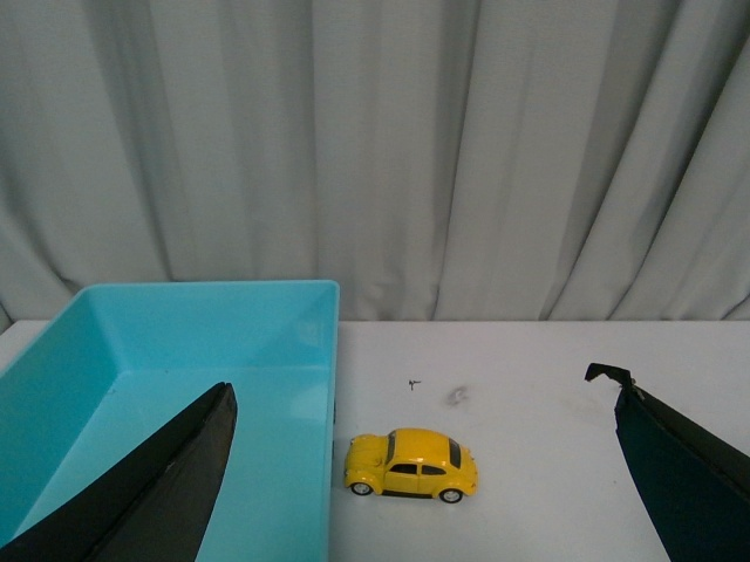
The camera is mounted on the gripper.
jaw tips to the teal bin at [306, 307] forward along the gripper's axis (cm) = 30.9
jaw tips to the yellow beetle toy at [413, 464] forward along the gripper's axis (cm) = 16.0
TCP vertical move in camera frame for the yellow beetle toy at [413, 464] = down
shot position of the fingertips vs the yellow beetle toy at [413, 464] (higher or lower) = higher
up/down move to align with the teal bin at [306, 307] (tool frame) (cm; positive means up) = -17.5
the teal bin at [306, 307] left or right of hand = left
